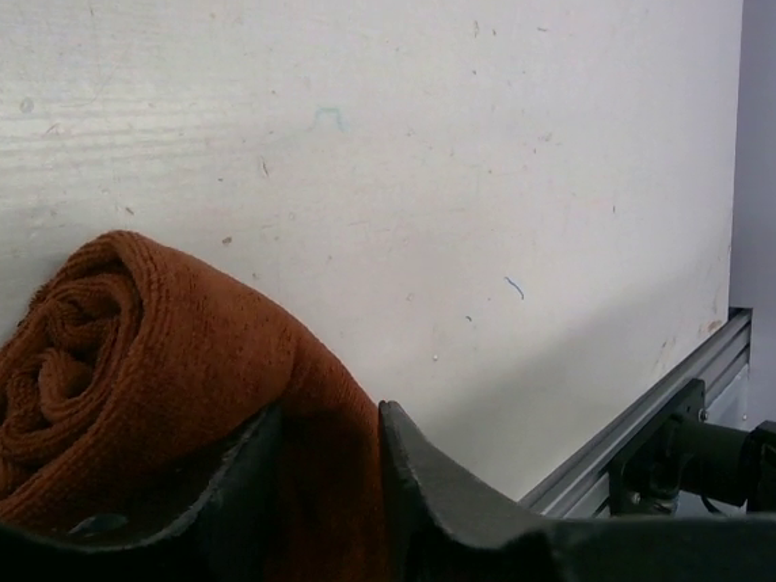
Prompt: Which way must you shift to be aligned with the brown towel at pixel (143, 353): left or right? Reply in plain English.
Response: I'd say left.

